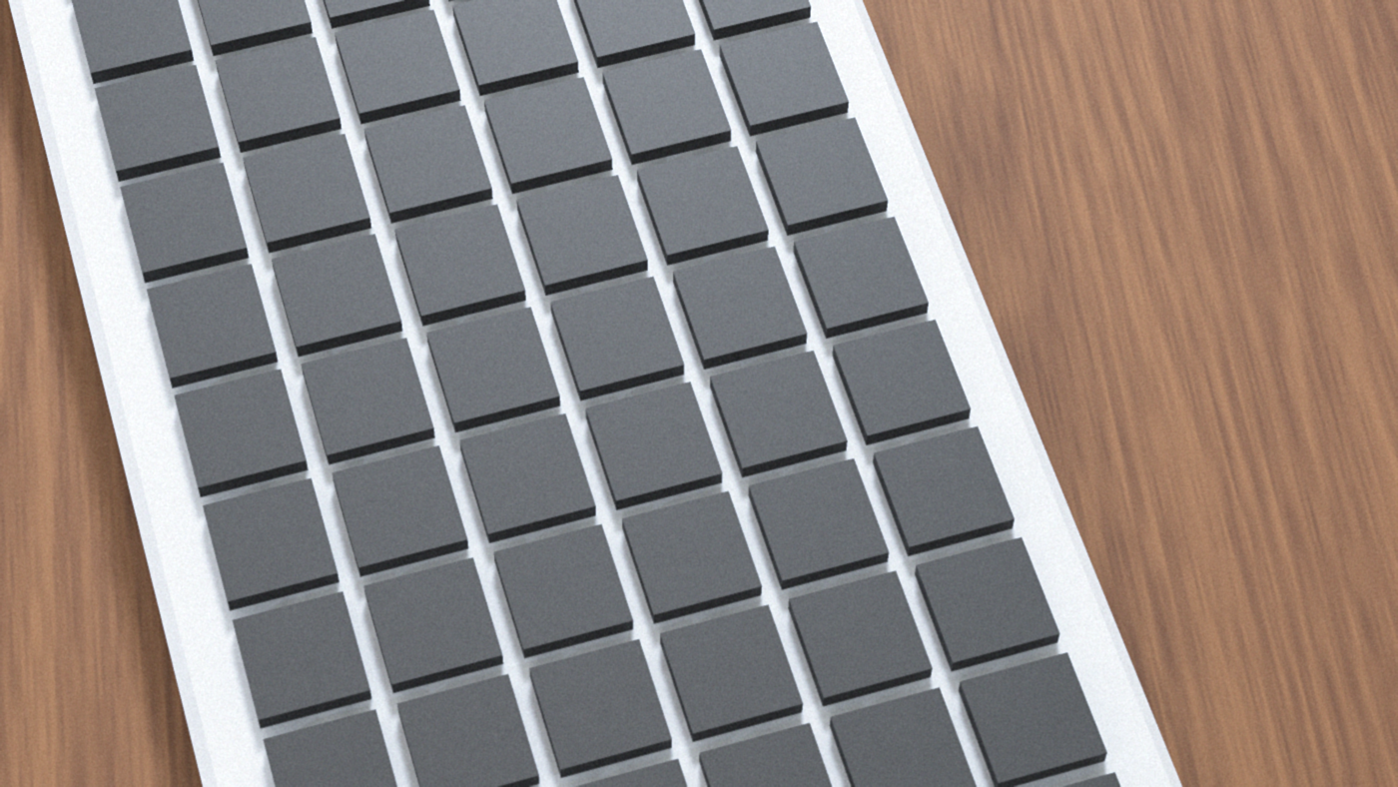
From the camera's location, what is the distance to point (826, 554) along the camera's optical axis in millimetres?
469

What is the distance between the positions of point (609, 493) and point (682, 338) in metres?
0.028

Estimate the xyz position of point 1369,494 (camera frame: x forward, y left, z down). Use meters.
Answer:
(0.495, -0.101, 0.015)

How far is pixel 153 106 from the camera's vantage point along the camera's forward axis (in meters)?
0.506

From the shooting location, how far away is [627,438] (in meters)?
0.478

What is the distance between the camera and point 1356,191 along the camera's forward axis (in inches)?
20.56

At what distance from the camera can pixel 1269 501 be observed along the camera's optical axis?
494mm

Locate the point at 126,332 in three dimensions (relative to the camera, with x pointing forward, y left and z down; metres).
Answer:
(0.489, 0.085, -0.009)

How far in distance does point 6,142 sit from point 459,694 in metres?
0.130

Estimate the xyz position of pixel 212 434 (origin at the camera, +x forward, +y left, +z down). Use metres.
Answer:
(0.477, 0.071, 0.006)

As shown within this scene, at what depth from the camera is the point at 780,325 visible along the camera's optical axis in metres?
0.488

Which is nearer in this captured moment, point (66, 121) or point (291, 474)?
point (291, 474)

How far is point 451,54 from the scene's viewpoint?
1.691ft

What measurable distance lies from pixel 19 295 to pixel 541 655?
108 mm

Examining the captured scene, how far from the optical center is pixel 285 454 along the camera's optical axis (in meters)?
0.476

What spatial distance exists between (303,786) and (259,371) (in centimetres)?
6.8

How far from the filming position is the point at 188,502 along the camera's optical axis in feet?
1.558

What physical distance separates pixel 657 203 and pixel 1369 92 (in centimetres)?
12.1

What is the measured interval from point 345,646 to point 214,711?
0.066 ft
